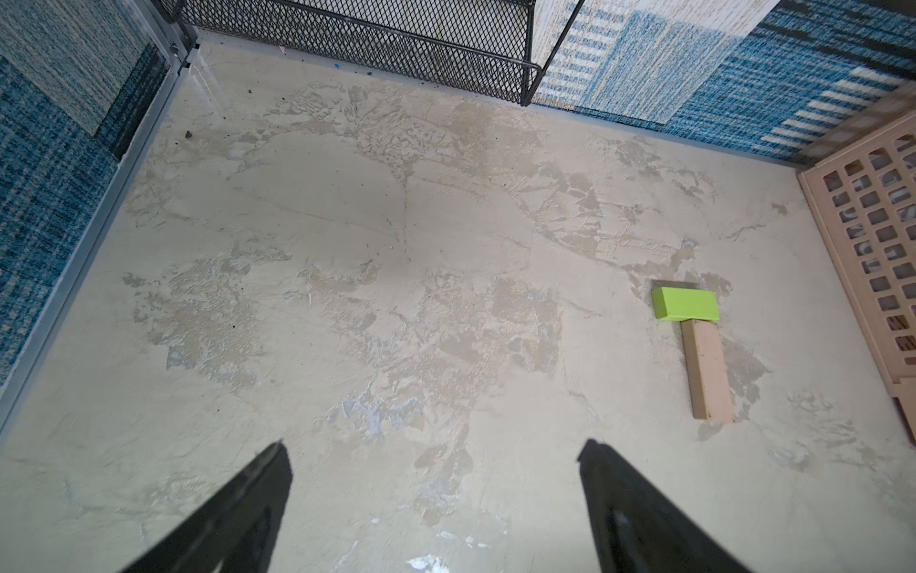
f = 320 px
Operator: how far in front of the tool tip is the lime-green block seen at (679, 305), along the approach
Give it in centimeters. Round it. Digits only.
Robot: 22
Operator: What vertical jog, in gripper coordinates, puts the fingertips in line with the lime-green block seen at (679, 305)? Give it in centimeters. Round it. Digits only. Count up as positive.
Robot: -8
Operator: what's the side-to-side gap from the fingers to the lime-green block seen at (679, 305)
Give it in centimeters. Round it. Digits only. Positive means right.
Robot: 23
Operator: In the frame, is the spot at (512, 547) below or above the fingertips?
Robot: below
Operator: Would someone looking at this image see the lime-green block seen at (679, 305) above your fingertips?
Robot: yes
